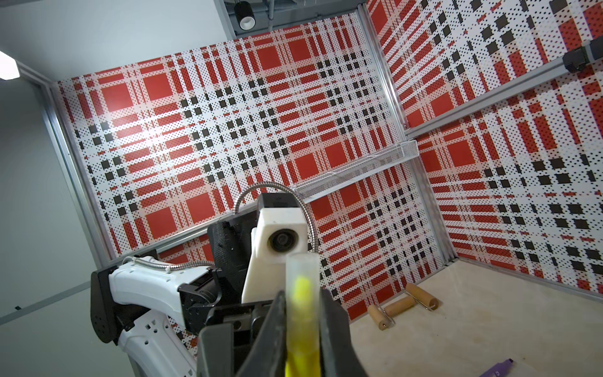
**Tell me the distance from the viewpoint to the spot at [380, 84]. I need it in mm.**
798 millimetres.

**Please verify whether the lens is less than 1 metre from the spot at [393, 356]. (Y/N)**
Y.

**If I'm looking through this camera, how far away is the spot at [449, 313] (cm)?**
54.0 centimetres.

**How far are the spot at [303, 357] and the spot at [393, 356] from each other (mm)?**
561 millimetres.

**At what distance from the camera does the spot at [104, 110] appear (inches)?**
23.9 inches.

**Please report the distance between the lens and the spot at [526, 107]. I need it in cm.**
46.3 centimetres.

